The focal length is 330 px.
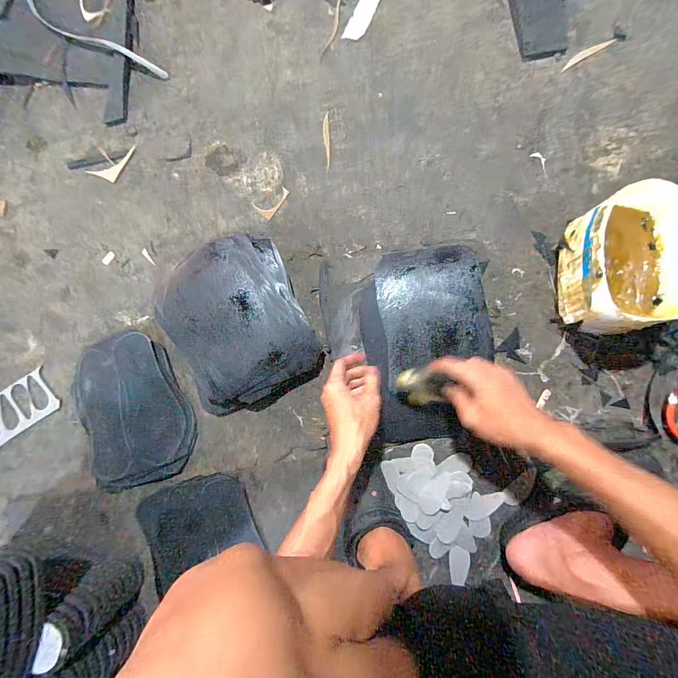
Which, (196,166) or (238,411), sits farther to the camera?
(196,166)

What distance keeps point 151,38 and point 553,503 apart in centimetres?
113.8

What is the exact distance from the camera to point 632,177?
0.58 meters

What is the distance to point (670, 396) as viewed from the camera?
1.740 ft

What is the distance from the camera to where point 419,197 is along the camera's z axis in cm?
61.8

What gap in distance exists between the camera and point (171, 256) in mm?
633

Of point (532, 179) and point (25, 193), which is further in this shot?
point (25, 193)

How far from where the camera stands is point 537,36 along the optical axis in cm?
61.5

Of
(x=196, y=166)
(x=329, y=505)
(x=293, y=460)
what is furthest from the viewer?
(x=196, y=166)

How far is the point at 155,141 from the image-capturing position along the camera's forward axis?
0.67 metres

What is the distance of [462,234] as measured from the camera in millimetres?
599

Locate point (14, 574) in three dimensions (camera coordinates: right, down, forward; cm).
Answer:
(-41.0, 29.7, 42.3)

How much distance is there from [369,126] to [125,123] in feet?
1.63

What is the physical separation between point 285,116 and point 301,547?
72.2 centimetres

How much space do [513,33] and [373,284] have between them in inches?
21.32

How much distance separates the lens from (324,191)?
63.2 cm

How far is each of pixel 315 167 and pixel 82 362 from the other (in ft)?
1.87

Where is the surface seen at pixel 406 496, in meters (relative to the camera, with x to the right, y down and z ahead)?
(0.107, 0.250, 0.531)

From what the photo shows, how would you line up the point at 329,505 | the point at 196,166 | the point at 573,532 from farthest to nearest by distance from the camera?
the point at 196,166 → the point at 573,532 → the point at 329,505

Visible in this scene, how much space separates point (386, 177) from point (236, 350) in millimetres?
420

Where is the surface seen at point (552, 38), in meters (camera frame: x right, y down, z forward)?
(0.392, -0.552, 0.615)

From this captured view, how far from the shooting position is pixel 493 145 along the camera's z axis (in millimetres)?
609

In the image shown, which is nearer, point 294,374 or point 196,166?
point 294,374
